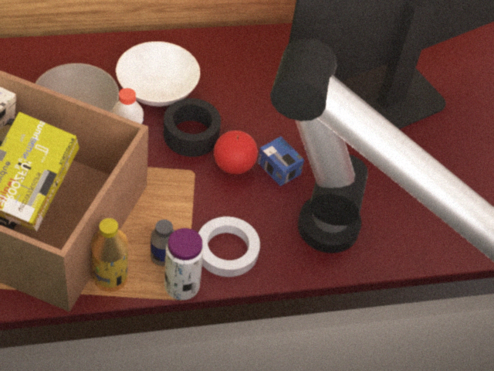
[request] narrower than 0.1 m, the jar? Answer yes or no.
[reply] yes
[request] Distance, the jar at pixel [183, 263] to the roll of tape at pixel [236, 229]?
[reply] approximately 0.20 m
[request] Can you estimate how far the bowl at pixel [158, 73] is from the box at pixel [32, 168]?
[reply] approximately 0.47 m
